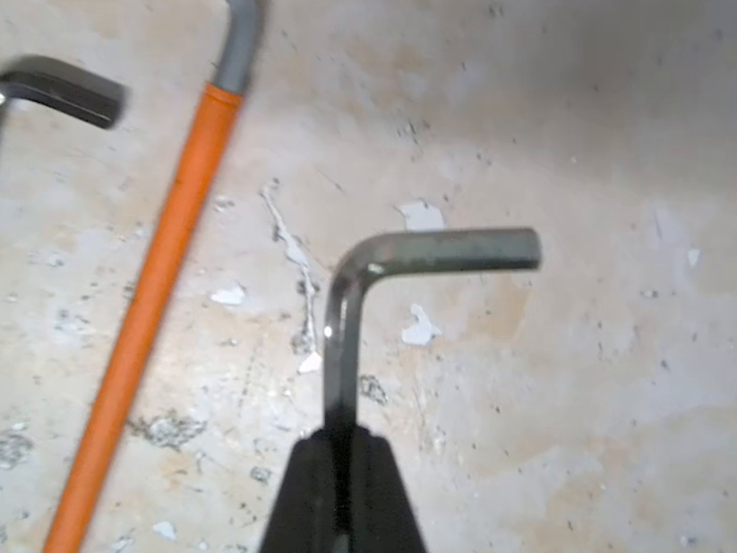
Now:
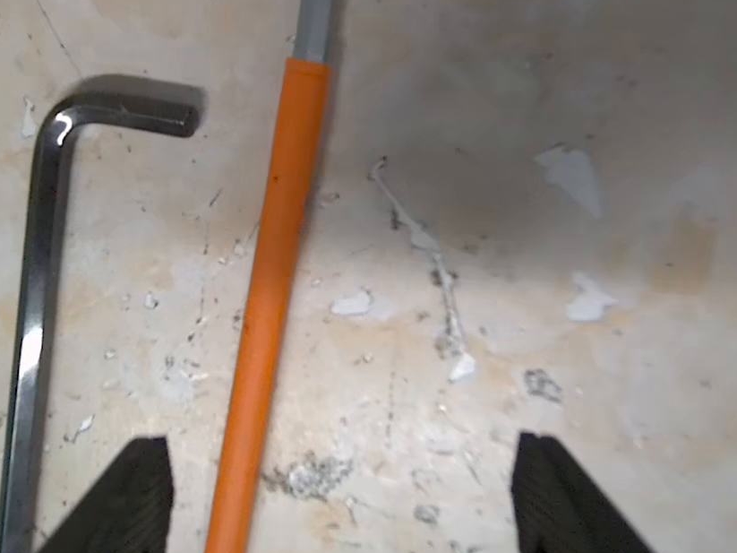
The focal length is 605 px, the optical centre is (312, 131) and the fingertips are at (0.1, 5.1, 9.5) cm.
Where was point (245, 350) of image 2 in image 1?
[130, 317]
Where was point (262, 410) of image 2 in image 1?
[137, 368]
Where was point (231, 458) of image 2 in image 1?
[104, 403]
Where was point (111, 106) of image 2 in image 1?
[45, 89]
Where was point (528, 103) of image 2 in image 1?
[402, 161]
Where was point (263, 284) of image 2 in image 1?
[155, 265]
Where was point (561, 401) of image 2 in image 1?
[384, 404]
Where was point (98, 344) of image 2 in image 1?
[2, 288]
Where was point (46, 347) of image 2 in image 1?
out of view
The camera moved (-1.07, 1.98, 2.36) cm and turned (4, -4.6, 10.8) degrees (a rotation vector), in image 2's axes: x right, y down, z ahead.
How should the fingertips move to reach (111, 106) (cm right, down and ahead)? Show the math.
Match in image 1: (45, 89)
Lens distortion: small
Corrected for the turn = (45, 89) rotated by (-4, 4.6, -10.8) degrees = (102, 176)
Disparity in y = 176 − 106 = 70 px
Pixels from centre = 176 − 131 = 45 px
Depth = (focal length × move down − pixels from centre × move ahead) / disparity = (605 × 1.98 − 45 × 2.36) / 70 = (1197.9 − 106.2) / 70 = 1091.7 / 70 = 15.6 cm
Right of the camera = (x − centre x) × depth / focal length = (111 − 312) × 15.6 / 605 = -5.2 cm
Down from the camera = (y − centre y) × depth / focal length = (106 − 131) × 15.6 / 605 = -0.6 cm
From the fingertips = (right, down, depth) − fingertips = (-5.2, -0.6, 15.6) − (0.1, 5.1, 9.5) = (-5.3, -5.7, 6.1) cm
Is that point where the fingertips would close? no
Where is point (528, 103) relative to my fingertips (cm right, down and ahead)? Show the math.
Match in image 1: (402, 161)
Lens distortion: small
Corrected for the turn = (402, 161) rotated by (-4, 4.6, -10.8) degrees = (461, 182)
Disparity in y = 182 − 103 = 79 px
Pixels from centre = 182 − 131 = 51 px
Depth = (focal length × move down − pixels from centre × move ahead) / disparity = (605 × 1.98 − 51 × 2.36) / 79 = (1197.9 − 120.36) / 79 = 1077.54 / 79 = 13.6 cm
Right of the camera = (x − centre x) × depth / focal length = (528 − 312) × 13.6 / 605 = 4.9 cm
Down from the camera = (y − centre y) × depth / focal length = (103 − 131) × 13.6 / 605 = -0.6 cm
From the fingertips = (right, down, depth) − fingertips = (4.9, -0.6, 13.6) − (0.1, 5.1, 9.5) = (4.8, -5.7, 4.1) cm
Is that point where the fingertips would close? no
